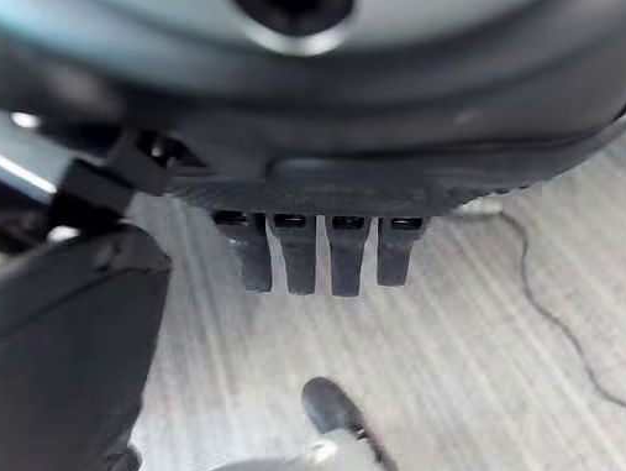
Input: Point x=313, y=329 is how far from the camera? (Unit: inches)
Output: 24.8 inches
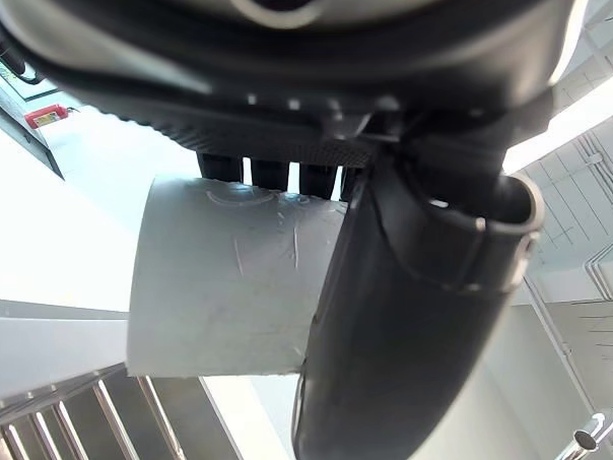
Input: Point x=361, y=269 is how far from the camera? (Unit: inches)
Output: 2.4 inches
